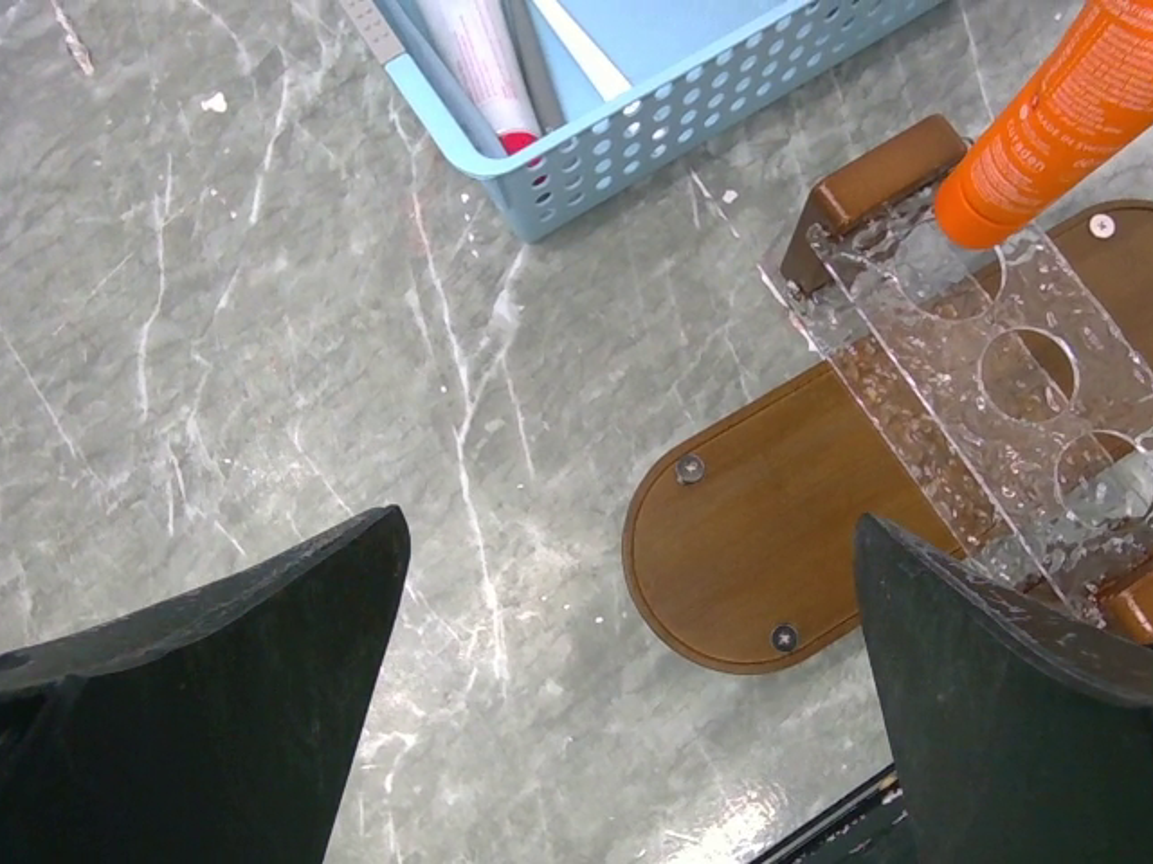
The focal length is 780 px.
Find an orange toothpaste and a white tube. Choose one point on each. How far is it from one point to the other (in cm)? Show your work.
Orange toothpaste: at (1146, 49), depth ≈ 16.5 cm
White tube: at (467, 54), depth ≈ 36.1 cm
Offset across the image ≈ 21.6 cm
Depth offset = 36.1 - 16.5 = 19.6 cm
Straight-line distance = sqrt(offset across the image^2 + depth offset^2) = sqrt(21.6^2 + 19.6^2) = 29.2 cm
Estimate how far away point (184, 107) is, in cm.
38.3
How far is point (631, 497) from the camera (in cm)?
34.9
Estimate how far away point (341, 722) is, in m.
0.12
